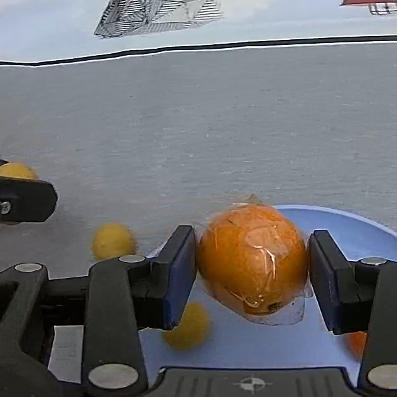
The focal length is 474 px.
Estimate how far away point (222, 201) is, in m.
0.294
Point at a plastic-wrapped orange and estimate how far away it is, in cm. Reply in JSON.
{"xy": [252, 258], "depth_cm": 12.8}
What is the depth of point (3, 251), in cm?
28.3
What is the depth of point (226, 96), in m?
0.353
